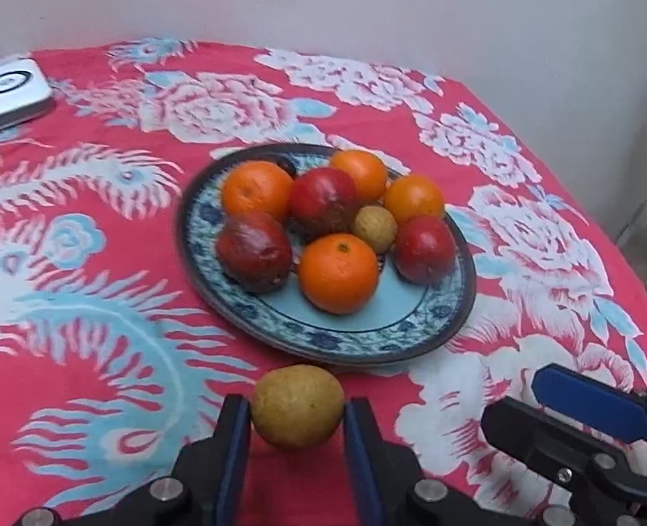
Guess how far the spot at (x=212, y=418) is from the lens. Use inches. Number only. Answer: 6
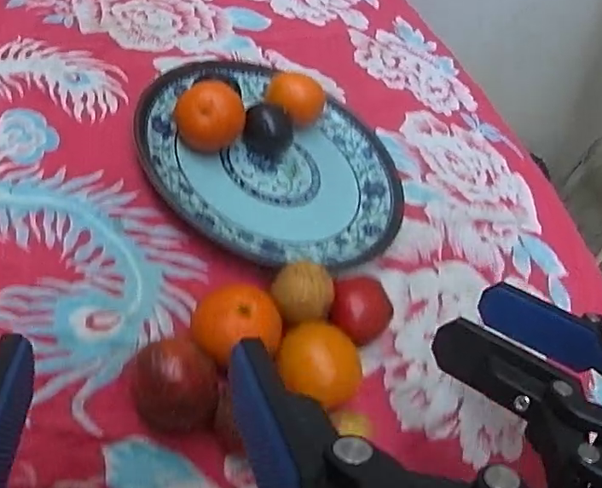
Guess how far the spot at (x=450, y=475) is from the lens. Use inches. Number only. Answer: 9
